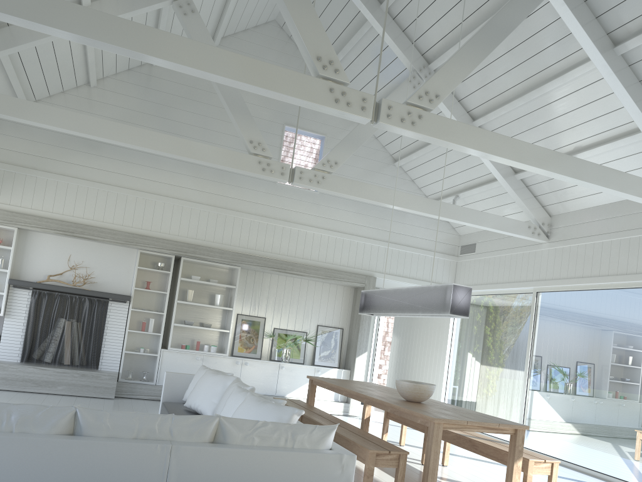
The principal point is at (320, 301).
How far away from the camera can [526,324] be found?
8412mm

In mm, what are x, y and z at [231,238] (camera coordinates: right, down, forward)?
(-1431, -1000, 8789)

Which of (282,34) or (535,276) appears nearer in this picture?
(535,276)

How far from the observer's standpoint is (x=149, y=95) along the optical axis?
27.5 feet

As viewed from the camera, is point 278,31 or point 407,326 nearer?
point 278,31

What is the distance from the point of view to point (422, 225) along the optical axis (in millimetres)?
10014

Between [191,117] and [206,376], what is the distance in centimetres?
447

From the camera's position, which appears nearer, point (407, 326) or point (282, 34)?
point (282, 34)

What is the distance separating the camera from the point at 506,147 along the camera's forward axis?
5036 millimetres

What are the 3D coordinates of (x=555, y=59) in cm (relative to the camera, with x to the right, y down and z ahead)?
(261, -268, 613)

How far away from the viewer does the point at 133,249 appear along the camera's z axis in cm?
837

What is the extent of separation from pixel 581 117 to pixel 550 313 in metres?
2.75

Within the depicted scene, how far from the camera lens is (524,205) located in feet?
26.2

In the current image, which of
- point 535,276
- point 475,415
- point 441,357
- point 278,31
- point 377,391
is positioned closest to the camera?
point 475,415

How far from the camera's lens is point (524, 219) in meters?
8.66

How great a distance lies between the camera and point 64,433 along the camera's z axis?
9.43 ft

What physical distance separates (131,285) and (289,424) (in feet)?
19.0

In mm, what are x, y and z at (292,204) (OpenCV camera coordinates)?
(-472, -1612, 9152)

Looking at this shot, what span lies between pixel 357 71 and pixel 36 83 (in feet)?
15.1

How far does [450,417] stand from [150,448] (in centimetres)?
242

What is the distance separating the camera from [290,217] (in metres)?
9.14

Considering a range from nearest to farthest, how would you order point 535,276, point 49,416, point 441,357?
1. point 49,416
2. point 535,276
3. point 441,357

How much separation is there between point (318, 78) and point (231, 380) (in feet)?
10.3
